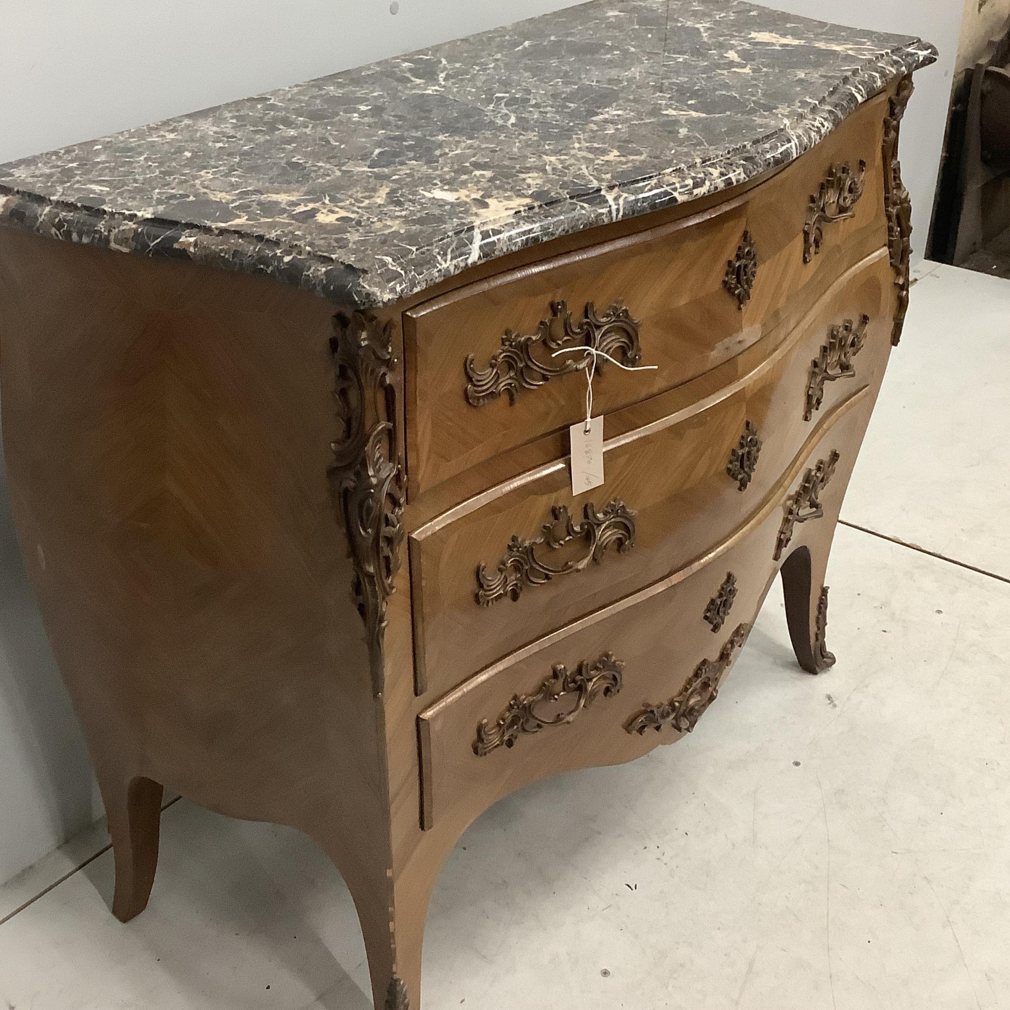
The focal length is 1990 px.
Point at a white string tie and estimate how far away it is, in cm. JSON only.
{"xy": [593, 369], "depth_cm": 198.1}
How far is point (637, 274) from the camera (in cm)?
198.2
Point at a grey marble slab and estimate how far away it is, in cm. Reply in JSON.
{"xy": [463, 144], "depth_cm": 204.6}
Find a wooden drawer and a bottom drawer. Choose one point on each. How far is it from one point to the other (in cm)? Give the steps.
Wooden drawer: pixel (640, 497), depth ≈ 210.0 cm
Bottom drawer: pixel (625, 656), depth ≈ 221.3 cm
Difference in the image plane ≈ 17.9 cm
Depth difference = 221.3 - 210.0 = 11.3 cm
Straight-line distance = √(difference in the image plane² + depth difference²) = √(17.9² + 11.3²) = 21.2 cm
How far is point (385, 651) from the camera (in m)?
1.916
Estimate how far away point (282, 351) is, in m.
1.845
